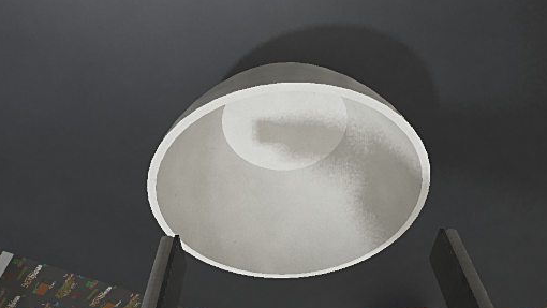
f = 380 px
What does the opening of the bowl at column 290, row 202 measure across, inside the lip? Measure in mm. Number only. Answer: 107
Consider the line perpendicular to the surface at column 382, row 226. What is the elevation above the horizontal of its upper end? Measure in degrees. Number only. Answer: 11
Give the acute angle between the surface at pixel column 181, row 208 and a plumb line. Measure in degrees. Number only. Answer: 15
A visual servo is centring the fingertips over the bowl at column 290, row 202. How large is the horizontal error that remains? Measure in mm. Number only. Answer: 7
